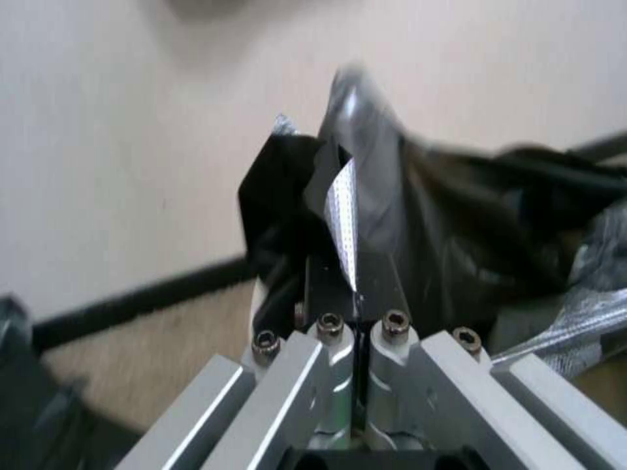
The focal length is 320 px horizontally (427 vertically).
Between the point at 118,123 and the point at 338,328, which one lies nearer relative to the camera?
the point at 338,328

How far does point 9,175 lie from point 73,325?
0.759 feet

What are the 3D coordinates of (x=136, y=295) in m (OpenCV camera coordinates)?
(-0.332, 0.080, 0.587)

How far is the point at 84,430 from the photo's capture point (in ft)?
1.475

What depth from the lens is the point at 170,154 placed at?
1.603 feet

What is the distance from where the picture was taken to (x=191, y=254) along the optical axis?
0.584 m

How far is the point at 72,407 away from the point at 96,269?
6.57 inches

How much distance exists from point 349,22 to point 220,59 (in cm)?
19.4

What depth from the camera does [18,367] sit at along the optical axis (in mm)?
501

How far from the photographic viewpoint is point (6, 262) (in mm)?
494

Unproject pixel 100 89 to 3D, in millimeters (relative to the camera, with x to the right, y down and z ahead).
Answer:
(-288, -149, 422)

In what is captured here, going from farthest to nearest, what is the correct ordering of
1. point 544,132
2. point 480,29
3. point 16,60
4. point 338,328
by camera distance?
1. point 544,132
2. point 480,29
3. point 16,60
4. point 338,328

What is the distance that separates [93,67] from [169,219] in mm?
198

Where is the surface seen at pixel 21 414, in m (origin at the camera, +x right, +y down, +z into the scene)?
(-0.428, 0.193, 0.461)

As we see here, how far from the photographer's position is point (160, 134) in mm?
470

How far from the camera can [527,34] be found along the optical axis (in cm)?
56.1

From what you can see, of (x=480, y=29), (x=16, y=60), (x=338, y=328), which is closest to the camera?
(x=338, y=328)

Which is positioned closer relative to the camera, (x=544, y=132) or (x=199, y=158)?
(x=199, y=158)

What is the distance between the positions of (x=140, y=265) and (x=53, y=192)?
152 mm

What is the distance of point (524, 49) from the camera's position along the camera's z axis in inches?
22.56

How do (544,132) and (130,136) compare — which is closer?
(130,136)

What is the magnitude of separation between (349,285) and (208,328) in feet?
1.678

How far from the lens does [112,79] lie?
0.420 metres
